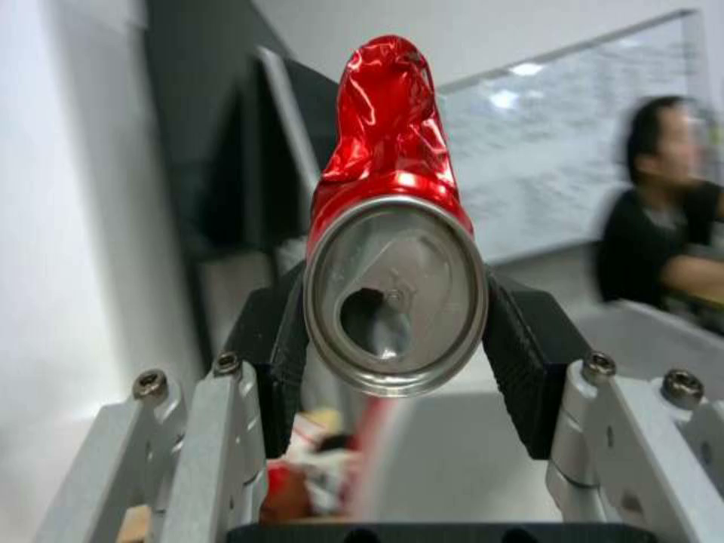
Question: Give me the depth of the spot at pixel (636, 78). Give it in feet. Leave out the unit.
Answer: 6.7

